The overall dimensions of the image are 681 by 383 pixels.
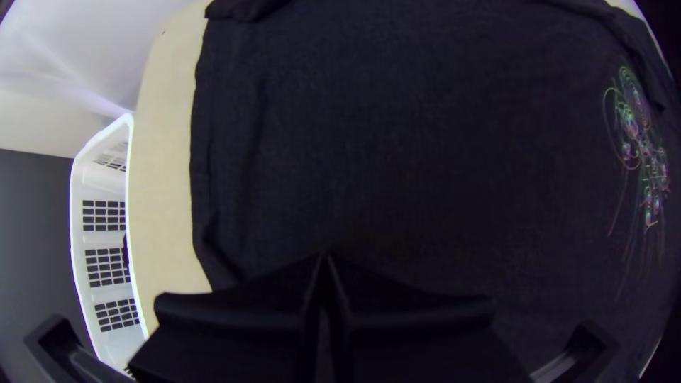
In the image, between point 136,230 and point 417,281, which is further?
point 136,230

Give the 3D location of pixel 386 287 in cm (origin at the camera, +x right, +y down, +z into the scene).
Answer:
(1.7, 2.5, 6.1)

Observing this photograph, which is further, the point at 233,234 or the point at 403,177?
the point at 233,234

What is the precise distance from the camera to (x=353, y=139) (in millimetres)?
144

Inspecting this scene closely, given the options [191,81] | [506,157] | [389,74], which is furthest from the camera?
[191,81]

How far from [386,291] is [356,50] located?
154 millimetres

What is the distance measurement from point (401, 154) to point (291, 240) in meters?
0.09

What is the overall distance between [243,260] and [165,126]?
165 mm

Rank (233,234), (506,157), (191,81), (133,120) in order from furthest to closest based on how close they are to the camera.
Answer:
(133,120) > (191,81) > (233,234) > (506,157)

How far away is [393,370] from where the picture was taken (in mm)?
33

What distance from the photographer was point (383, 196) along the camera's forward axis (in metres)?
0.14

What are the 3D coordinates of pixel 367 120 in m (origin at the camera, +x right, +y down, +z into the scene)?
(0.027, -0.046, 0.143)

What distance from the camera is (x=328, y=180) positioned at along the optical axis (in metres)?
0.15

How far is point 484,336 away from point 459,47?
0.551 ft

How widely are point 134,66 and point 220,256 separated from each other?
20.63 inches

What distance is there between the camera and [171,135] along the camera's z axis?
0.667ft

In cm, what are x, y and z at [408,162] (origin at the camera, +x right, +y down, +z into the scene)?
(4.8, -1.9, 13.2)

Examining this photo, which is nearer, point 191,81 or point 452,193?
point 452,193

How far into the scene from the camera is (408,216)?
13.0cm

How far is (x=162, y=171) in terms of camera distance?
0.20 meters

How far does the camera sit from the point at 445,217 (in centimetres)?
12.3

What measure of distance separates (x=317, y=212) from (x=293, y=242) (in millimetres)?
25

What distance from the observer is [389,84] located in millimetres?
140
